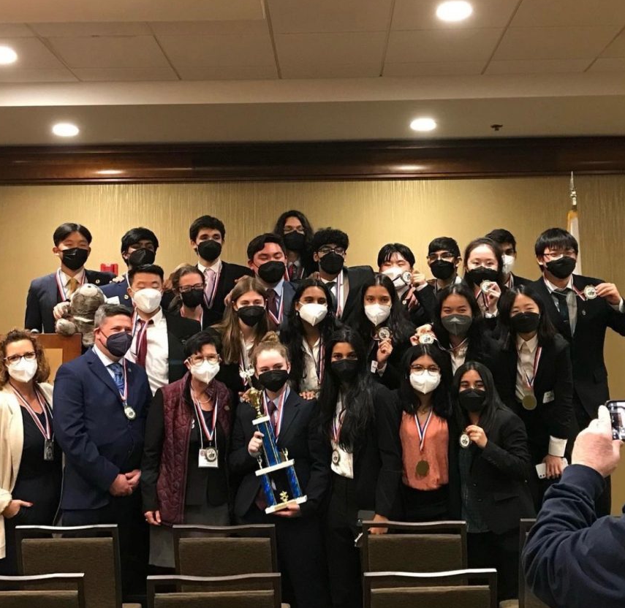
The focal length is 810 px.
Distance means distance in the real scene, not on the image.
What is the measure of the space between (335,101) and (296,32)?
958 mm

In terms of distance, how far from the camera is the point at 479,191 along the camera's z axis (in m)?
7.04

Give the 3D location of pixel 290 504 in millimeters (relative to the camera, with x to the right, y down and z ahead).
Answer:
(-103, 944, 3792)

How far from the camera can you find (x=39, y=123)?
6.27 m

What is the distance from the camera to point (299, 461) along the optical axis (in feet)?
12.9

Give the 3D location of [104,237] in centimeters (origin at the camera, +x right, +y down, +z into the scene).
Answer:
(-184, -59, 714)

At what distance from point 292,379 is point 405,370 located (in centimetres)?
60

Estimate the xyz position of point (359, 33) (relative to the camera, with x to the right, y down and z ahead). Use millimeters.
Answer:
(282, -1627, 4858)

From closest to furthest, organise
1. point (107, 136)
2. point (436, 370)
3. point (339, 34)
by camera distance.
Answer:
point (436, 370) → point (339, 34) → point (107, 136)

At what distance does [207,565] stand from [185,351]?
1193 mm

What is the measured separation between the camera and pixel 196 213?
712 centimetres

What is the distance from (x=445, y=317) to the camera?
413cm

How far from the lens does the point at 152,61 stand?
5303 millimetres

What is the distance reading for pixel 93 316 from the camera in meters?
4.46

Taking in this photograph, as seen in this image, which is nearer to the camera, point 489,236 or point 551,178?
point 489,236

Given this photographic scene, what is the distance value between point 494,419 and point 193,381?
4.88 feet

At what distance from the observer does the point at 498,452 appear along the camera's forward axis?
145 inches

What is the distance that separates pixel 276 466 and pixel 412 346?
35.3 inches

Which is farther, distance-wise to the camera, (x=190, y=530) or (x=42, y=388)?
(x=42, y=388)

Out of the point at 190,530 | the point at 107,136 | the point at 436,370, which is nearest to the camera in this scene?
the point at 190,530

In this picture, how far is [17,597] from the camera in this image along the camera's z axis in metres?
2.63

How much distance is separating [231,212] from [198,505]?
3.64 metres
